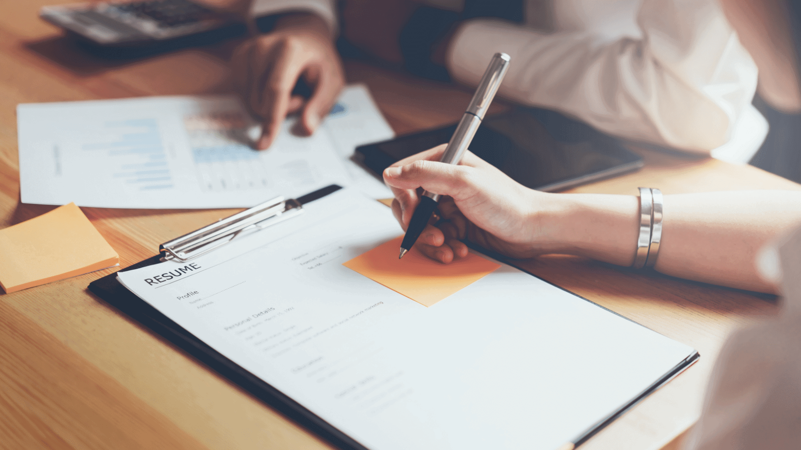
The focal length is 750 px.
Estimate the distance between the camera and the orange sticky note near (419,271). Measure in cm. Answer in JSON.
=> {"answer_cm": 48.4}
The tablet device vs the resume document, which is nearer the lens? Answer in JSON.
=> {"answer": "resume document"}
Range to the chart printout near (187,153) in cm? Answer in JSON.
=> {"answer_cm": 62.4}
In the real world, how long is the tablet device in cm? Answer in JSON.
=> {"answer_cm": 23.6}
